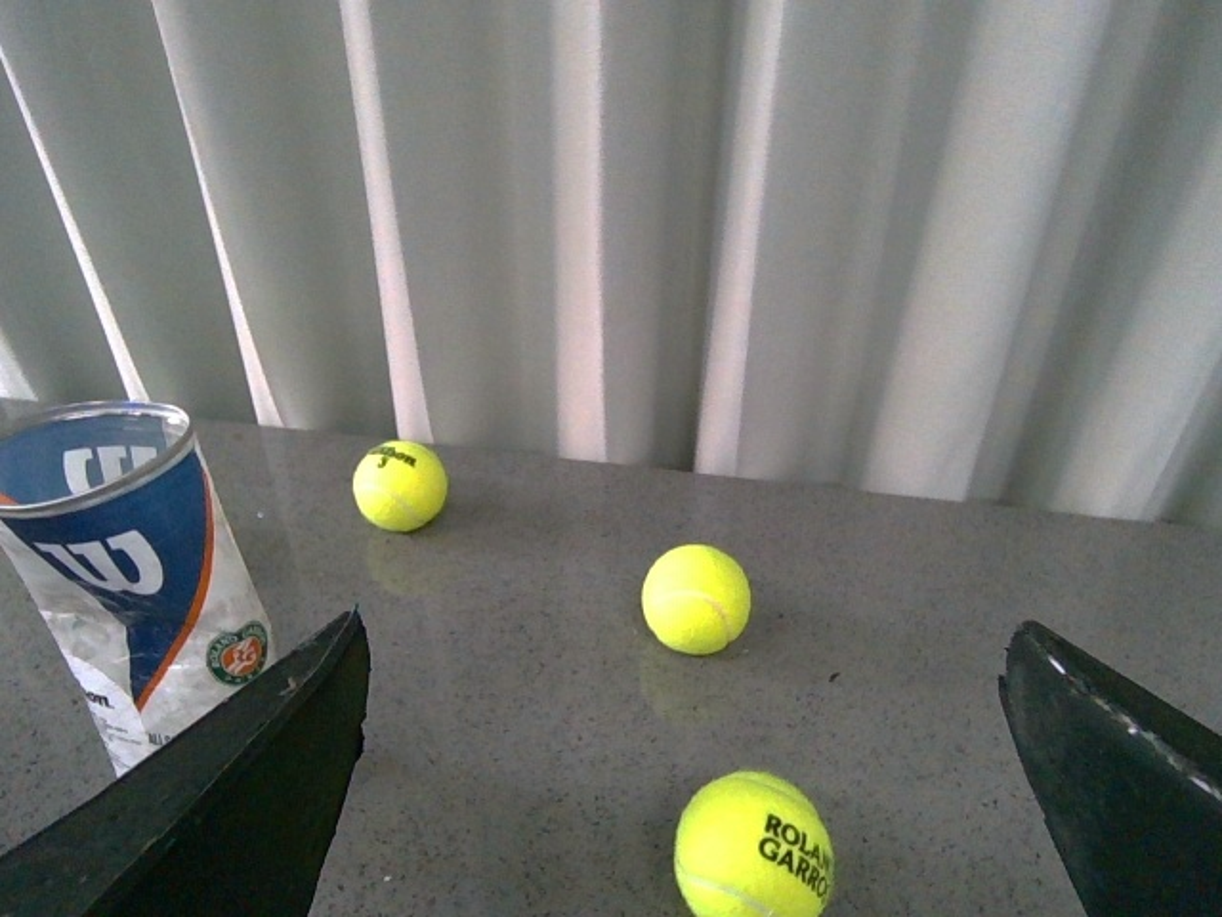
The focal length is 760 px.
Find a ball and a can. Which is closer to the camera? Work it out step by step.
Ball: at (753, 845), depth: about 29.9 cm
Can: at (117, 535), depth: about 26.4 cm
Depths: 26.4 < 29.9
Answer: can
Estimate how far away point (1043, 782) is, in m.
0.091
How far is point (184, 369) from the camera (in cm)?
74.8
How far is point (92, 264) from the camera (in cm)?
65.8
